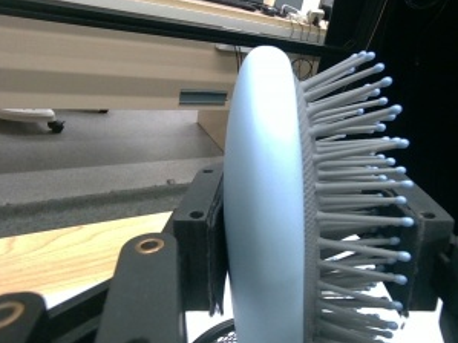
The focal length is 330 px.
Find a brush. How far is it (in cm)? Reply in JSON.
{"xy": [284, 259], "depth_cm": 6.9}
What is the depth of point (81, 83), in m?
1.14
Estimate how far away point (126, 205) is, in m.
1.29
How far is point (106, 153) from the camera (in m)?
1.55
